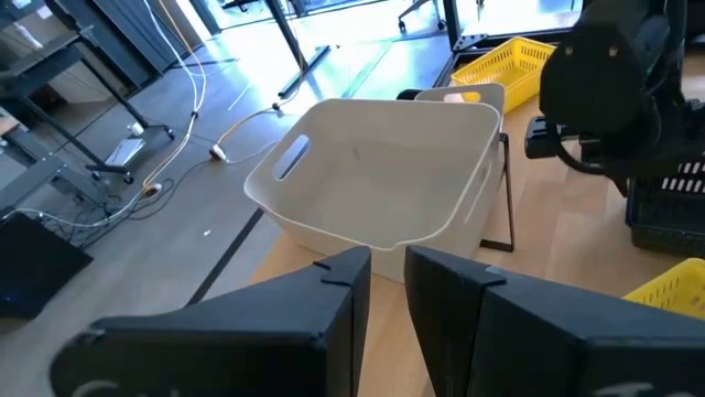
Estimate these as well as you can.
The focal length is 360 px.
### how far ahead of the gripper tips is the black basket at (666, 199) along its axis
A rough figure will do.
28 centimetres

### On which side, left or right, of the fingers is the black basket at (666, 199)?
right

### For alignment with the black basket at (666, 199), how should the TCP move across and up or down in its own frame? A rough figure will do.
right by 34 centimetres; down by 8 centimetres

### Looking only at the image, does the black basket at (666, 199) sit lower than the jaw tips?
no

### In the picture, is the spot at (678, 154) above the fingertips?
yes

